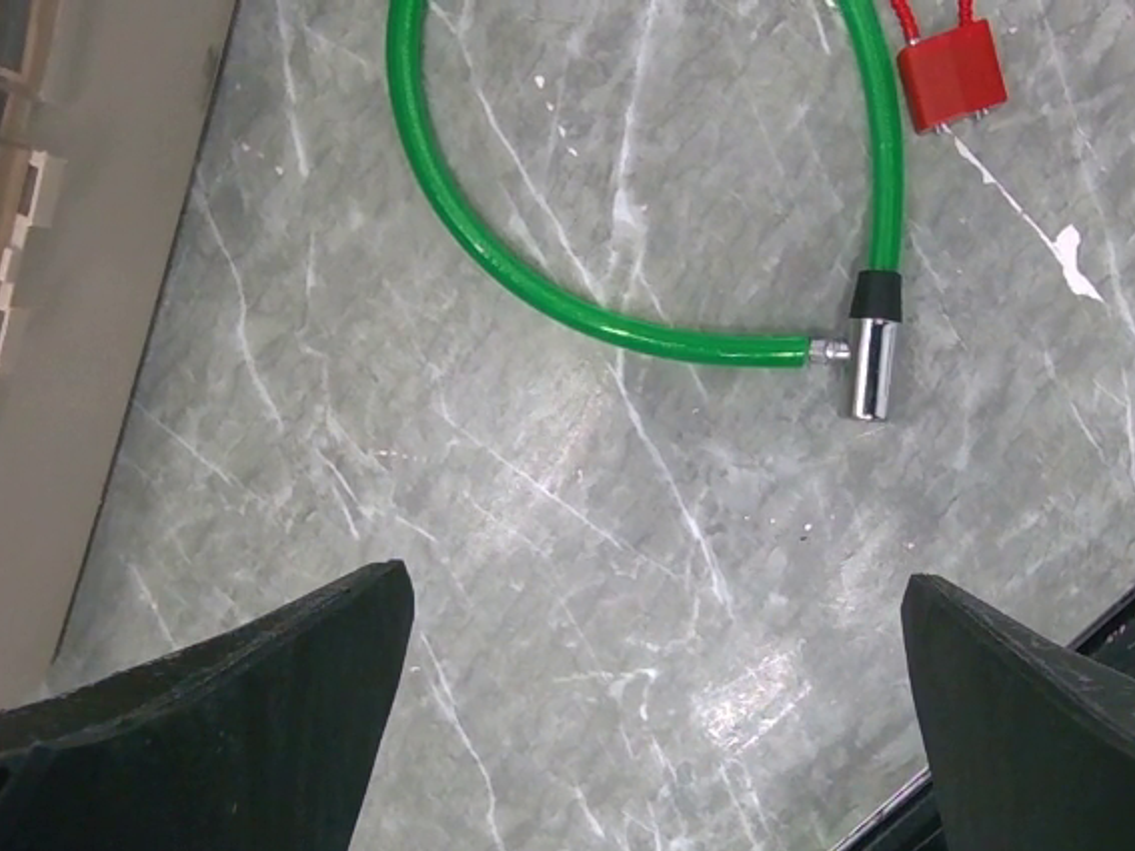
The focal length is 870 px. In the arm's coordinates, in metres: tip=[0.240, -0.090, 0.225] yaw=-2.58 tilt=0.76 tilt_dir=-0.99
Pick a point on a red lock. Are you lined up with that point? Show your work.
Red lock: pixel (949, 65)
Spot straight below the gripper: (688, 461)
Gap right in the image ≈ 0.098 m
Gap up in the image ≈ 0.151 m
Image right, in the arm's axes = (cos(yaw), sin(yaw)) = (cos(-2.58), sin(-2.58)) = (-0.846, -0.533)
Image up, in the arm's axes = (-sin(yaw), cos(yaw)) = (0.533, -0.846)
Move = gap right × image right + gap up × image up = 0.098 × (-0.846, -0.533) + 0.151 × (0.533, -0.846) = (-0.002, -0.180) m
Goal = tip + move = (0.240, -0.090) + (-0.002, -0.180) = (0.238, -0.270) m
Distance to move = √((-0.002)² + (-0.180)²) = 0.180 m
Lined up (within 0.02 m)? 0.180 ≥ 0.02, so no
